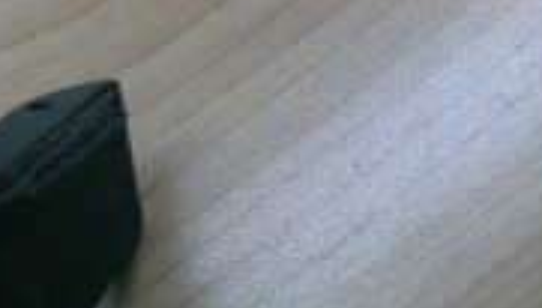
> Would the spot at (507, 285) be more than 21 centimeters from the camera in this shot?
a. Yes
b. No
b
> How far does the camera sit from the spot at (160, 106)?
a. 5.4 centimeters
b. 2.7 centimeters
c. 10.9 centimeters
c
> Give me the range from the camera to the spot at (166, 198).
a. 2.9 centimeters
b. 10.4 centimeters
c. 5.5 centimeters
b
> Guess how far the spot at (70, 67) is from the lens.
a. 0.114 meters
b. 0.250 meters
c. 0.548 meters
a
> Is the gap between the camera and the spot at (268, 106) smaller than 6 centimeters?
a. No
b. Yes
a
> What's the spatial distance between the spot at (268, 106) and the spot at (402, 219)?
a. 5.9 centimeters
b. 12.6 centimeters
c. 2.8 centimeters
c
